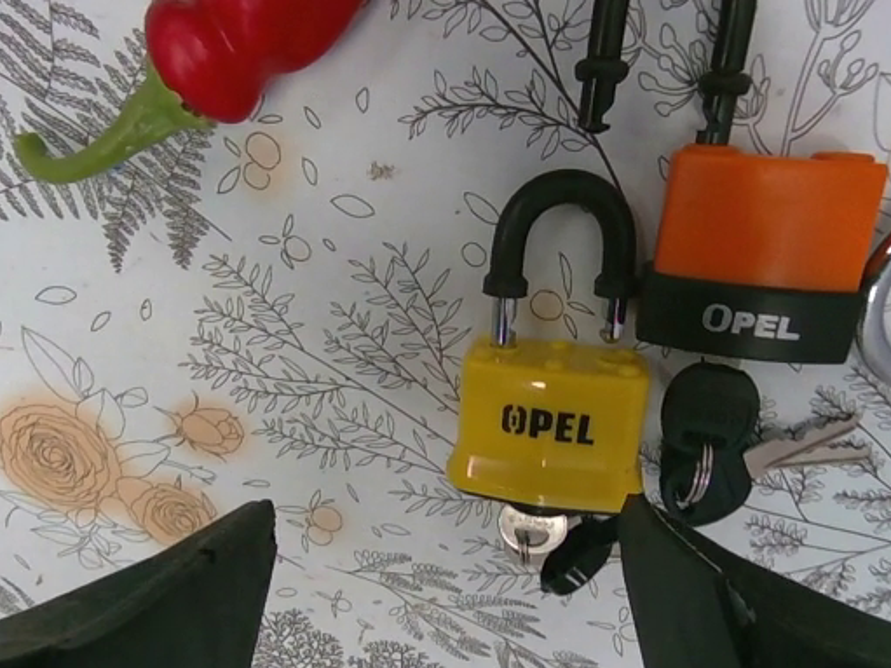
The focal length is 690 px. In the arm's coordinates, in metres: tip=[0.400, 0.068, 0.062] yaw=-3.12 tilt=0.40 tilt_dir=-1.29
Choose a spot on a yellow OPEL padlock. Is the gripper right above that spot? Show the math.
Yellow OPEL padlock: at (553, 424)
Spot straight below the gripper: (458, 461)
Error right in the picture ≈ 0.022 m
Error up in the picture ≈ 0.013 m
Picture right, in the arm's axes = (cos(yaw), sin(yaw)) = (cos(-3.12), sin(-3.12)) = (-1.000, -0.022)
Picture up, in the arm's axes = (-sin(yaw), cos(yaw)) = (0.022, -1.000)
Move = error right × picture right + error up × picture up = 0.022 × (-1.000, -0.022) + 0.013 × (0.022, -1.000) = (-0.022, -0.013) m
New position = tip + move = (0.400, 0.068) + (-0.022, -0.013) = (0.378, 0.055) m
Distance to move = √((-0.022)² + (-0.013)²) = 0.026 m
Lined up (within 0.02 m)? 0.026 ≥ 0.02, so no
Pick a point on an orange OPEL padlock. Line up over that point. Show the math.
Orange OPEL padlock: at (768, 245)
Spot straight below the gripper: (458, 461)
Error right in the picture ≈ 0.063 m
Error up in the picture ≈ 0.055 m
Picture right, in the arm's axes = (cos(yaw), sin(yaw)) = (cos(-3.12), sin(-3.12)) = (-1.000, -0.022)
Picture up, in the arm's axes = (-sin(yaw), cos(yaw)) = (0.022, -1.000)
Move = error right × picture right + error up × picture up = 0.063 × (-1.000, -0.022) + 0.055 × (0.022, -1.000) = (-0.062, -0.056) m
New position = tip + move = (0.400, 0.068) + (-0.062, -0.056) = (0.338, 0.012) m
Distance to move = √((-0.062)² + (-0.056)²) = 0.084 m
Lined up already (within 0.02 m)? 0.084 ≥ 0.02, so no
